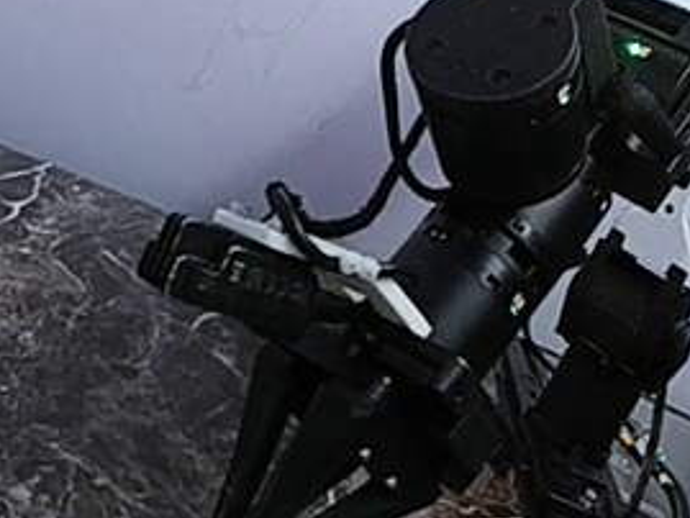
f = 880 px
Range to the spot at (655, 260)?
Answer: 54.0 centimeters
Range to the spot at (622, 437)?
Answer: 64.0 centimeters
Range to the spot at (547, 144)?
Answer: 28.3 centimeters
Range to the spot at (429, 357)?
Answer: 28.4 centimeters
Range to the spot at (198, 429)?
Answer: 43.2 centimeters
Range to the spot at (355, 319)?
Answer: 29.2 centimeters
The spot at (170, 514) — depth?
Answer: 35.6 centimeters
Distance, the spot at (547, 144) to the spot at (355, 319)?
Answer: 8.6 centimeters
